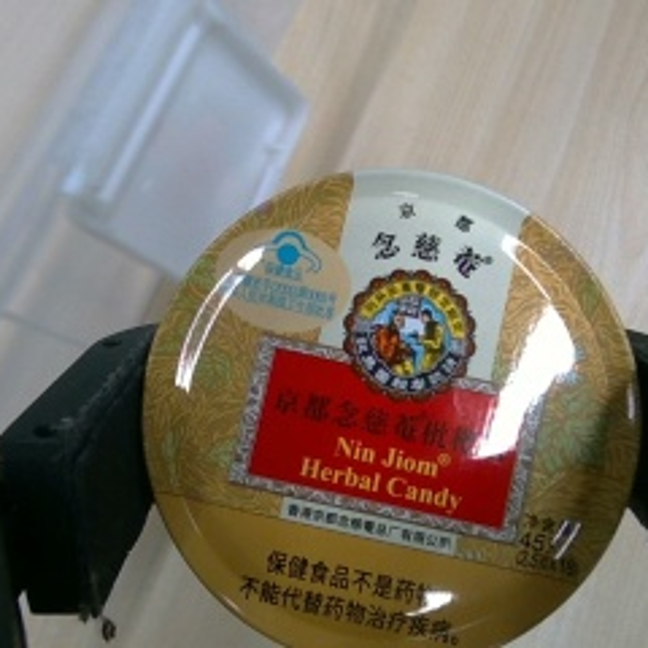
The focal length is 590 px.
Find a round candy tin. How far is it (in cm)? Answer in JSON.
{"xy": [392, 425], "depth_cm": 7.9}
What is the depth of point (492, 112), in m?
0.240
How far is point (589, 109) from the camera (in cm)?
24.0
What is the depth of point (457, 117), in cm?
24.0
